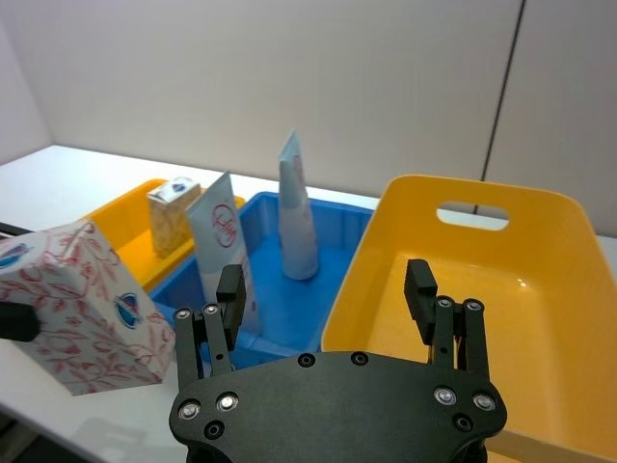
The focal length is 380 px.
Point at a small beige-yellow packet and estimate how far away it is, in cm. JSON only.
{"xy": [173, 215], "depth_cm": 44.1}
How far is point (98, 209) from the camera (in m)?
0.473
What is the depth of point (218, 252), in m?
0.314
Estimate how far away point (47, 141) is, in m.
0.862
